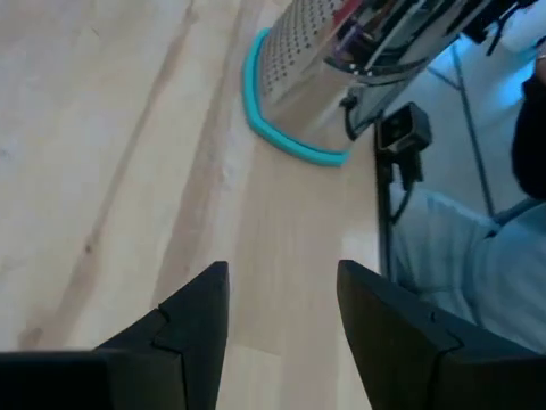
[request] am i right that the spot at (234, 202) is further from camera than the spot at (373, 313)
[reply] yes
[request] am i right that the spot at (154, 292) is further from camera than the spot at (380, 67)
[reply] no
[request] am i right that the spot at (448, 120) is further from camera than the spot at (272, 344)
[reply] yes
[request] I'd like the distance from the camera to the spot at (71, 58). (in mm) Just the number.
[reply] 260
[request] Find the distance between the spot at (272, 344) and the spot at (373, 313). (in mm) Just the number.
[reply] 180
